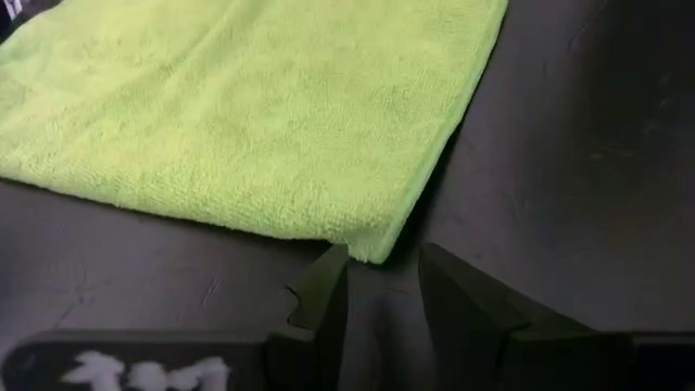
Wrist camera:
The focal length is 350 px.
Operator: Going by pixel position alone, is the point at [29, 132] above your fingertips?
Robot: Yep.
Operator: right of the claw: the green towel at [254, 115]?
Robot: Nope.
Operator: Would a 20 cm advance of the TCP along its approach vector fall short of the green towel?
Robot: Nope.
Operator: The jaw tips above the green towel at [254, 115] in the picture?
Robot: Nope.
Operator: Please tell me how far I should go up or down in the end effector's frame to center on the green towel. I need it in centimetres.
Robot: Up: 3.1 cm.
